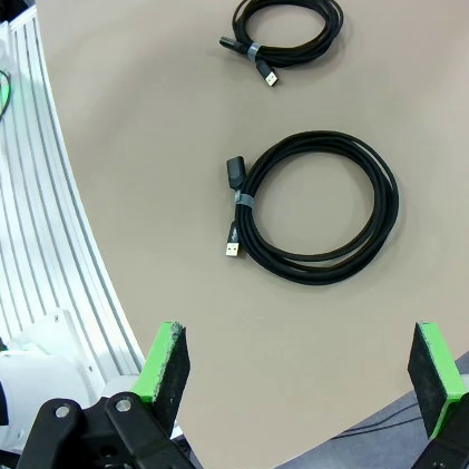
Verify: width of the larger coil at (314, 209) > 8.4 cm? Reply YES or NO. YES.
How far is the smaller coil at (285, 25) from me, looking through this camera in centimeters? 46.1 cm.
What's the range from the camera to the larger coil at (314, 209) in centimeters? 38.7 cm.
